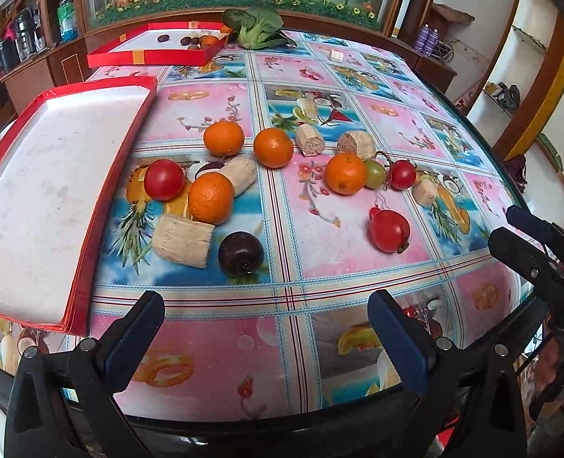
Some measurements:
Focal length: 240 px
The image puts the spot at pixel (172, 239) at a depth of thirteen centimetres.
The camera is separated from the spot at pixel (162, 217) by fourteen centimetres.
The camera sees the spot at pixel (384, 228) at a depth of seventeen centimetres.
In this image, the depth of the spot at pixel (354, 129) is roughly twenty-seven centimetres.
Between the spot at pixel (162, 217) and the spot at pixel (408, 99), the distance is forty-nine centimetres.
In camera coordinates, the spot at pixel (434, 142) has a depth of thirty-one centimetres.
